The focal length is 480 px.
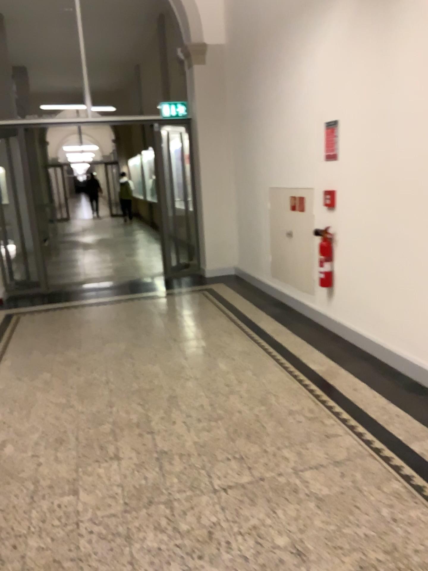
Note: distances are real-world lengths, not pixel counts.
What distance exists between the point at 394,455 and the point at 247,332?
82.5 inches

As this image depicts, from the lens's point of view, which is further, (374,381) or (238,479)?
(374,381)

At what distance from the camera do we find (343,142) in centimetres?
370

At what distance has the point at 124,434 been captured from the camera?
8.85ft

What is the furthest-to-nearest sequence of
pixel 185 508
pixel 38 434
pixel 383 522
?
pixel 38 434 > pixel 185 508 > pixel 383 522

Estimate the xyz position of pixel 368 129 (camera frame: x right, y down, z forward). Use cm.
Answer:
(109, -105, 337)

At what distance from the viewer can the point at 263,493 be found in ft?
6.97

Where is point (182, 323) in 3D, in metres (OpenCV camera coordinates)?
(-0.30, 0.44, 4.72)

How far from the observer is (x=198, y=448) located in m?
2.53

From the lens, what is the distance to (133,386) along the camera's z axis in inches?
131

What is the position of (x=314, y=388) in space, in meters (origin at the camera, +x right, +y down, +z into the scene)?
(0.66, 0.71, 3.12)

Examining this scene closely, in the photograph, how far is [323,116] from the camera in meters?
3.92

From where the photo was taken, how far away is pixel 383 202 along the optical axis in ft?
10.7

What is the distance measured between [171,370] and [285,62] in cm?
298

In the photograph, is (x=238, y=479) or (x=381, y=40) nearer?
(x=238, y=479)

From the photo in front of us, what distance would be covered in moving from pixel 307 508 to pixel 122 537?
0.77 m

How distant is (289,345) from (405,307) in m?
1.06

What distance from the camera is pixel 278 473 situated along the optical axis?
7.41ft

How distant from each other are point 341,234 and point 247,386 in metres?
1.49

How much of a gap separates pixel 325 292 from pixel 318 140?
1.30 meters

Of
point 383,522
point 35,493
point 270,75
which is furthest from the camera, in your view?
point 270,75

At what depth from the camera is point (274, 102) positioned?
4773mm

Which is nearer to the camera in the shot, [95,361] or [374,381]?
[374,381]
